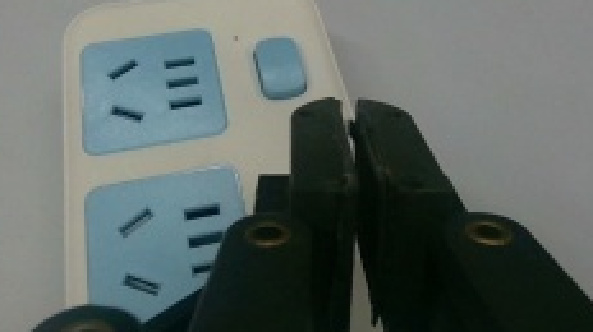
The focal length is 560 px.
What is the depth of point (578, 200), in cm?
16.3
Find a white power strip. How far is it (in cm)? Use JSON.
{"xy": [195, 67], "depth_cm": 14.4}
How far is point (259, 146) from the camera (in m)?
0.13
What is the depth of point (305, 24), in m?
0.15
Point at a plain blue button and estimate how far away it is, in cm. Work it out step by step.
Pixel: (277, 60)
Endpoints: (259, 72), (302, 64)
Size in the image = sqrt((302 - 259)^2 + (72 - 64)^2) = 44 px
Physical size ≈ 1.1 cm
Depth = focal length * physical size / size in the image = 560 * 1.1 / 44 = 14.0 cm
